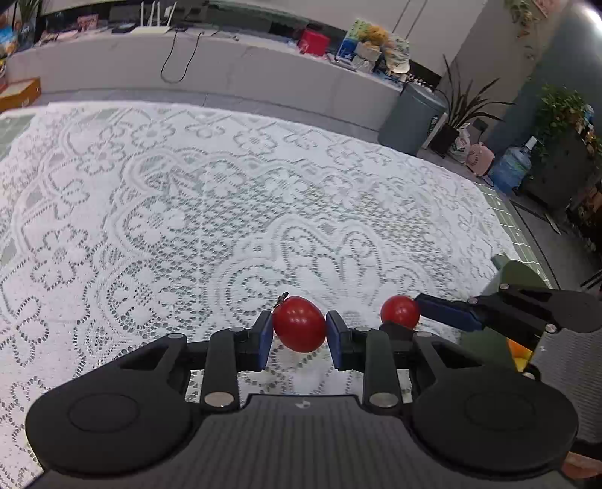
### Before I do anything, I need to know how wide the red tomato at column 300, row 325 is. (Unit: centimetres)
I'd put it at 2.7 cm.

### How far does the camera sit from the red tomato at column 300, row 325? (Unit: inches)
5.9 in.

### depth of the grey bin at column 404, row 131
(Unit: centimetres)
Looks like 132.7 cm.

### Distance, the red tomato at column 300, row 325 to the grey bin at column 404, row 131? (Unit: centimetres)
It comes to 146.5 cm.

